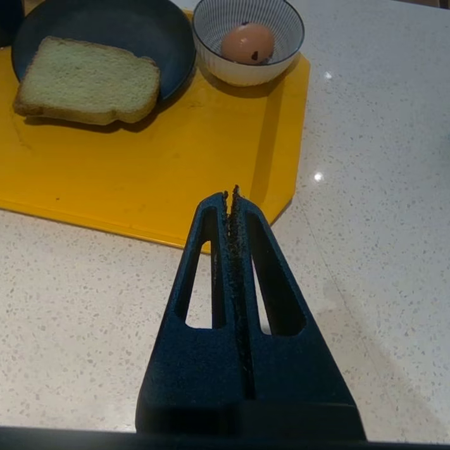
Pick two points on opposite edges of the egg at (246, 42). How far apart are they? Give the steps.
Actual size ≈ 5.4 cm
Edge pixels: (223, 40), (273, 46)
Size in the image = √((273 - 223)² + (46 - 40)²) = 50 px
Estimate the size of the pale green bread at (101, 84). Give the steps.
Actual size ≈ 13.6 cm
Edge pixels: (26, 74), (158, 93)
Size in the image = √((158 - 26)² + (93 - 74)²) = 133 px
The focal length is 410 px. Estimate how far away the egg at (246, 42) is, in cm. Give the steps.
Depth = focal length · actual size / size in the image = 410 · 5.4 / 50 = 44.3 cm
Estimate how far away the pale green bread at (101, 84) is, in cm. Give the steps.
Depth = focal length · actual size / size in the image = 410 · 13.6 / 133 = 41.9 cm
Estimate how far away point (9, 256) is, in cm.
36.4
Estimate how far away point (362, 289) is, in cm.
36.4
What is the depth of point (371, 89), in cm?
45.8
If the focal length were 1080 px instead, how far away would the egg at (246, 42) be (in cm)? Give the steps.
Depth = focal length · actual size / size in the image = 1080 · 5.4 / 50 = 116.6 cm
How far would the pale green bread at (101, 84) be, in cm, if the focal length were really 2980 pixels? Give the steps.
Depth = focal length · actual size / size in the image = 2980 · 13.6 / 133 = 304.7 cm
